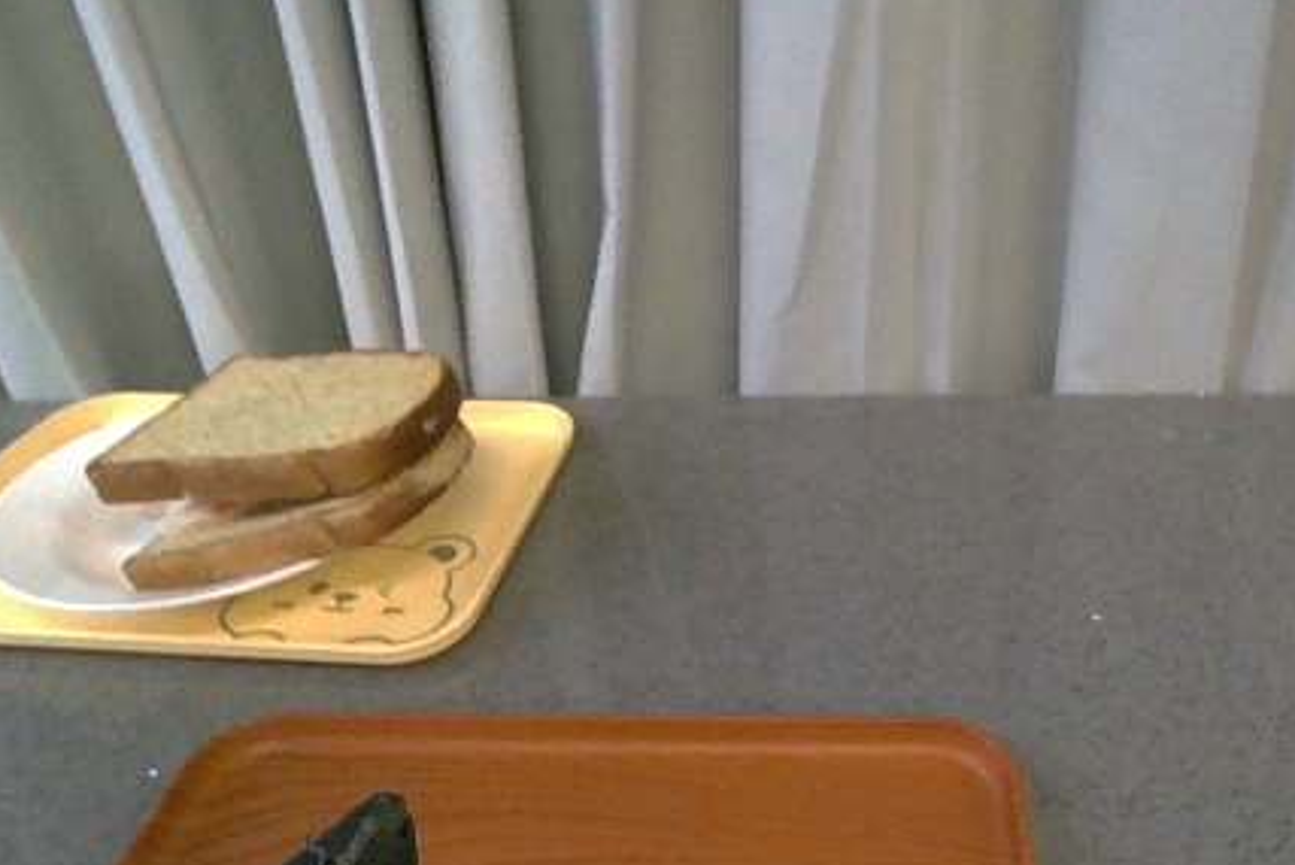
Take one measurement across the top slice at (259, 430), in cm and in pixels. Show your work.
Actual size ≈ 15.0 cm
Edge pixels: (127, 437), (454, 420)
Size in the image = √((454 − 127)² + (437 − 420)²) = 327 px
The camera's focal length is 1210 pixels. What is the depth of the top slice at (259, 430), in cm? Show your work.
Distance from the camera = focal length × actual size ÷ size in the image = 1210 × 15.0 ÷ 327 = 55.5 cm
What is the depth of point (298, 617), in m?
0.533
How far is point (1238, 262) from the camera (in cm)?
63.4
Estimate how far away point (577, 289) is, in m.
0.686
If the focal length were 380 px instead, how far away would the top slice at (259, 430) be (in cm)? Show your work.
Distance from the camera = focal length × actual size ÷ size in the image = 380 × 15.0 ÷ 327 = 17.4 cm
